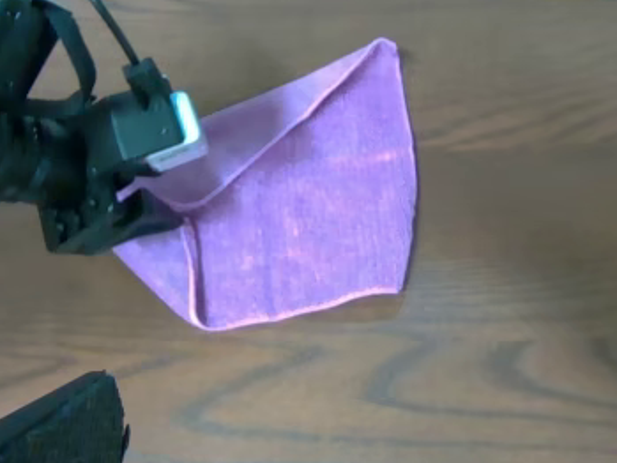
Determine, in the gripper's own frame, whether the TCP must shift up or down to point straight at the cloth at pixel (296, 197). You'd move down.
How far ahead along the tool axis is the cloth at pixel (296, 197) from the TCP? 39.3 centimetres or so.
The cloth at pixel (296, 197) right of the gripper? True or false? false
